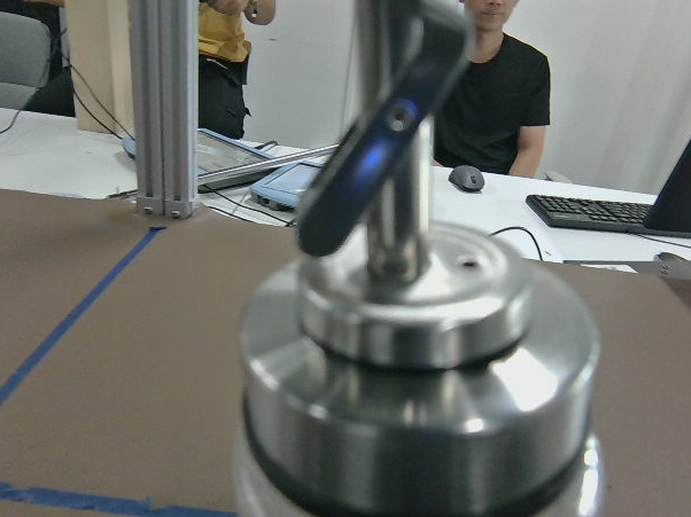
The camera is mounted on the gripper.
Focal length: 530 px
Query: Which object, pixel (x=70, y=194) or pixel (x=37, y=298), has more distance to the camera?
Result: Pixel (x=70, y=194).
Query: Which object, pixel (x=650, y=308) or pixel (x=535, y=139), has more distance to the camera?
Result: Pixel (x=535, y=139).
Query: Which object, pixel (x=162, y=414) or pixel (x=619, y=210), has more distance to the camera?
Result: Pixel (x=619, y=210).
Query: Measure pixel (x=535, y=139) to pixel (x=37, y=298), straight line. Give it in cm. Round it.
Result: 153 centimeters.
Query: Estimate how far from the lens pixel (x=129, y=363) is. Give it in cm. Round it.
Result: 41 centimeters.
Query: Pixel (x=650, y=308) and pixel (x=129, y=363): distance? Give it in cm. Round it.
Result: 53 centimeters.
